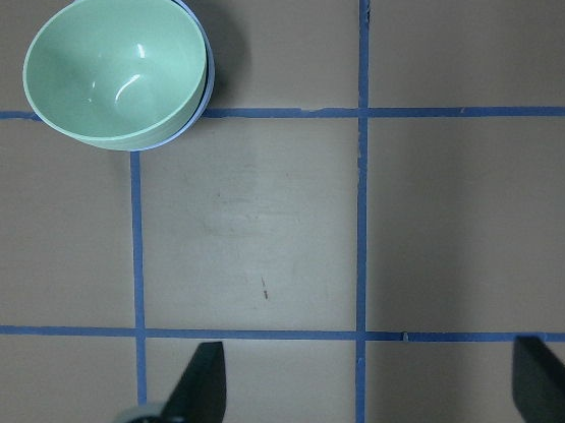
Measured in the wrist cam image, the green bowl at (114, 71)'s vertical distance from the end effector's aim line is 131 mm up.
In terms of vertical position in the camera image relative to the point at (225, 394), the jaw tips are further up.
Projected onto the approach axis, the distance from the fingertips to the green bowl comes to 327 mm.
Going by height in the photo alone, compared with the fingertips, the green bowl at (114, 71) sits higher.
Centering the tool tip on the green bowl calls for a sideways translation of 229 mm to the left.
